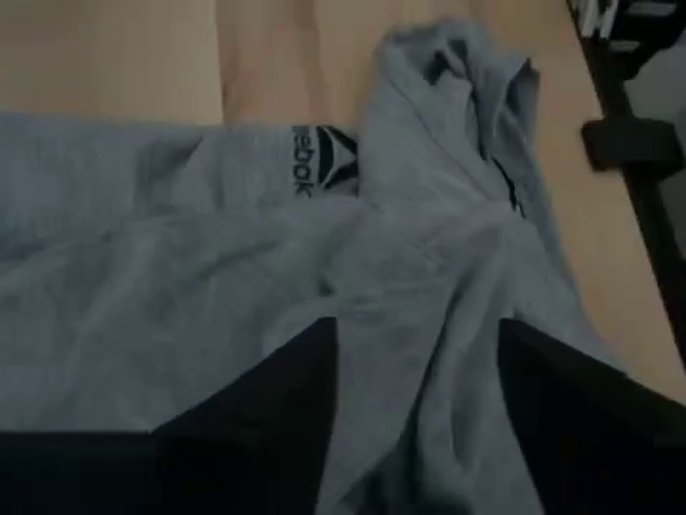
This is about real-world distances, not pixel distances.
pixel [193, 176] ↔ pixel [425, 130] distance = 9.2 centimeters
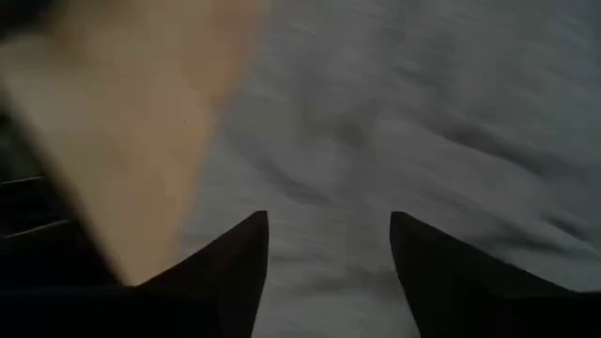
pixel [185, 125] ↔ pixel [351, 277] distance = 14.3 centimeters
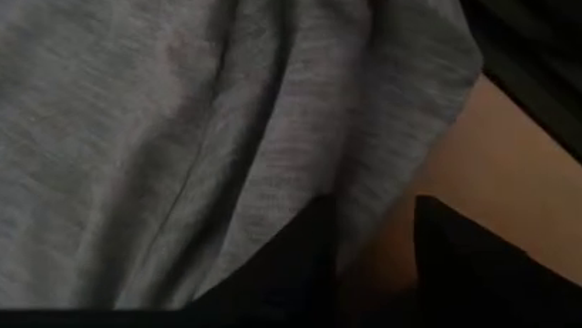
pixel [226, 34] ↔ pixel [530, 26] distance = 8.3 centimeters
